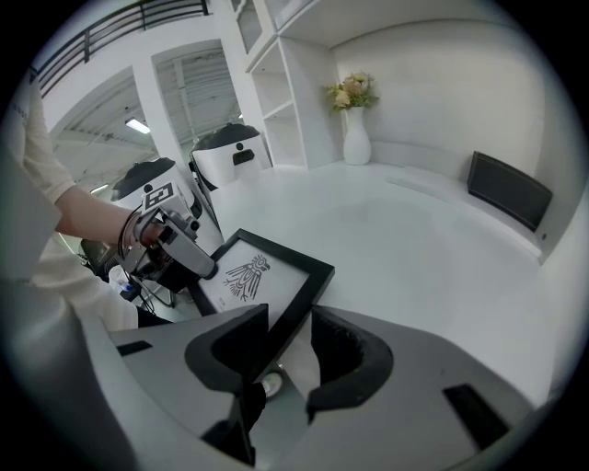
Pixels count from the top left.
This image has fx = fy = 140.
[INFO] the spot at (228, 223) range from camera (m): 0.283
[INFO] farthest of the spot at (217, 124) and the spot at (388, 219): spot at (217, 124)
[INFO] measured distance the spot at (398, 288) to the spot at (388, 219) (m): 0.121
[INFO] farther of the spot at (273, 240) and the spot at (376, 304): spot at (273, 240)
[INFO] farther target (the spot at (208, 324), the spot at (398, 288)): spot at (398, 288)
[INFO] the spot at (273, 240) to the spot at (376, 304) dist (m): 0.156
